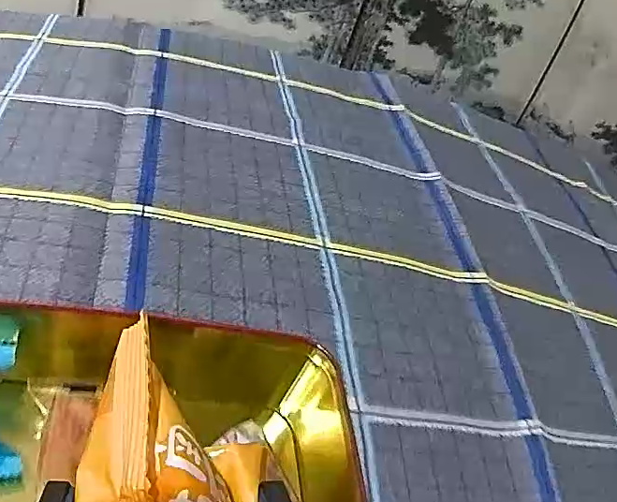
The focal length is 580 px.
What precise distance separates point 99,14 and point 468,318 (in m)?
0.898

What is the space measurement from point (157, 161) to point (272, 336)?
0.181 meters

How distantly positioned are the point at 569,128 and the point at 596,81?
0.148 meters

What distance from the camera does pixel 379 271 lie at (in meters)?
0.336

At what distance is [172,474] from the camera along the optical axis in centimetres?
9.2

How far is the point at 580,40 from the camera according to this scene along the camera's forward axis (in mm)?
1173

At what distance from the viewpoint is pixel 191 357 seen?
0.655ft

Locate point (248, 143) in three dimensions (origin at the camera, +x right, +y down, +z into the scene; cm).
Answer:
(-3.9, -7.4, 39.0)

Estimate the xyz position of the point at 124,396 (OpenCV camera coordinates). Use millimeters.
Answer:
(-35, 28, 104)

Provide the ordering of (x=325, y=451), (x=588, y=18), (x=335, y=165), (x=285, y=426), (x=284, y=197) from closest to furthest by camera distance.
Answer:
(x=325, y=451), (x=285, y=426), (x=284, y=197), (x=335, y=165), (x=588, y=18)

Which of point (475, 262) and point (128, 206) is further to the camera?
point (475, 262)

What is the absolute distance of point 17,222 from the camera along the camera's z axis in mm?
262

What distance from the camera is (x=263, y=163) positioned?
37.7 cm

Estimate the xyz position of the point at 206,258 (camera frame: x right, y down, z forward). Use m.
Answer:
(-0.052, 0.004, 0.290)

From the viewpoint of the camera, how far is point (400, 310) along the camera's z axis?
0.316 meters

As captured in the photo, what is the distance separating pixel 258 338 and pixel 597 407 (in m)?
0.254

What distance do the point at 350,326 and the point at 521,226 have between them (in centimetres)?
23.6

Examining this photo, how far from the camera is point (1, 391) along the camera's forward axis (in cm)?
17.7

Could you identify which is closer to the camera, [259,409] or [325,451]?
[325,451]

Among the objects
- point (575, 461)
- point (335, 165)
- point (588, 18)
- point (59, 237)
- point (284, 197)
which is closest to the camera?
point (59, 237)

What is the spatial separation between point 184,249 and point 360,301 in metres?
0.097

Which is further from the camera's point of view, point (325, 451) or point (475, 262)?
point (475, 262)

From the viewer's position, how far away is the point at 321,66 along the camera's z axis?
1.806 feet
